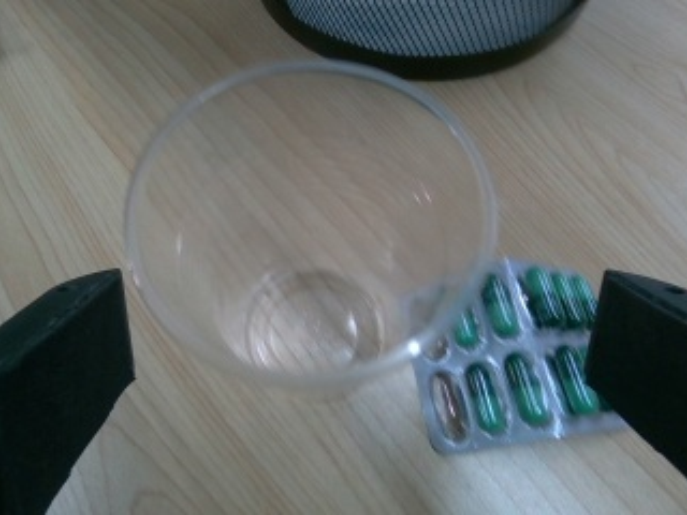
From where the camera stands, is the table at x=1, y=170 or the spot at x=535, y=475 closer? spot at x=535, y=475
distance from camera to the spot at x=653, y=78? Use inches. 9.2
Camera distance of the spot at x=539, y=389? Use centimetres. 14.2
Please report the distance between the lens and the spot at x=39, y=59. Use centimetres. 23.0
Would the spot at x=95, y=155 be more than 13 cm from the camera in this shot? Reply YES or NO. YES
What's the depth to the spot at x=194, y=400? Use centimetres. 16.0
